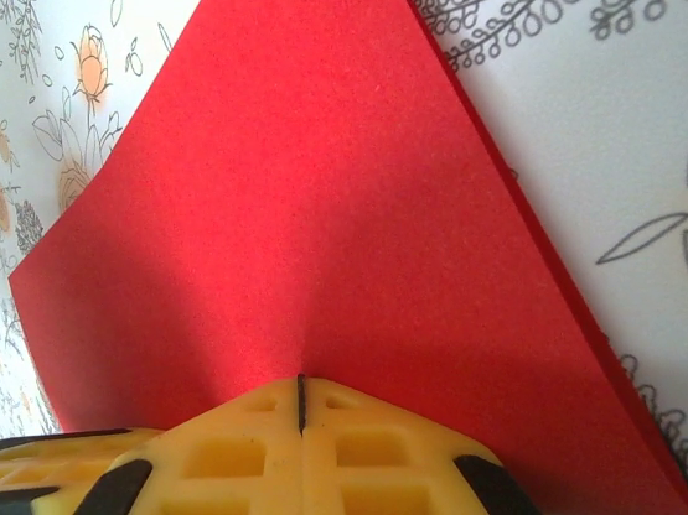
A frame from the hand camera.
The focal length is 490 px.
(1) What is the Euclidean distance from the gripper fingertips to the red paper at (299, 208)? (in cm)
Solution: 3.9
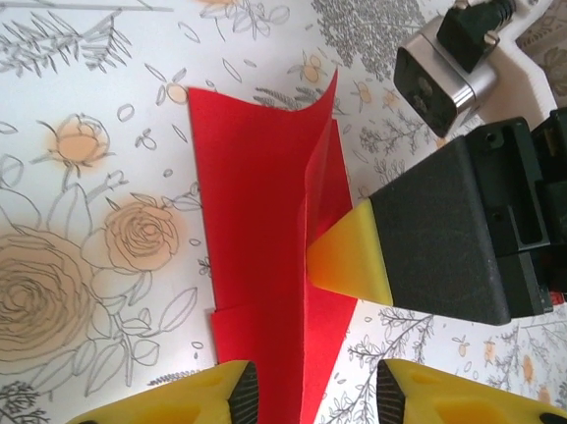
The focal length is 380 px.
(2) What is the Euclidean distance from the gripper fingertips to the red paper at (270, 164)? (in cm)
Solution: 11.4
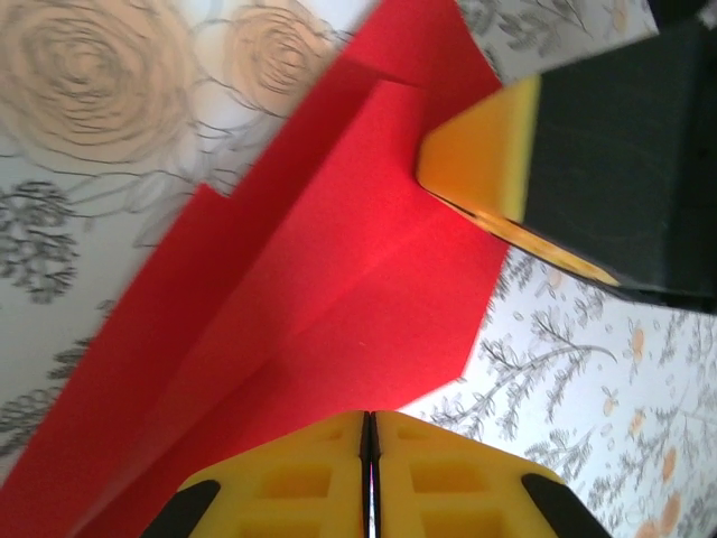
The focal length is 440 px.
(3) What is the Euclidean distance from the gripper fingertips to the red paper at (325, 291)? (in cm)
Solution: 3.9
